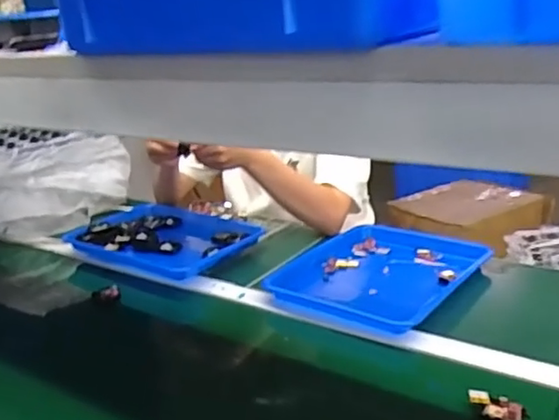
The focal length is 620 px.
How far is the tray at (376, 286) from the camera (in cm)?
96.6
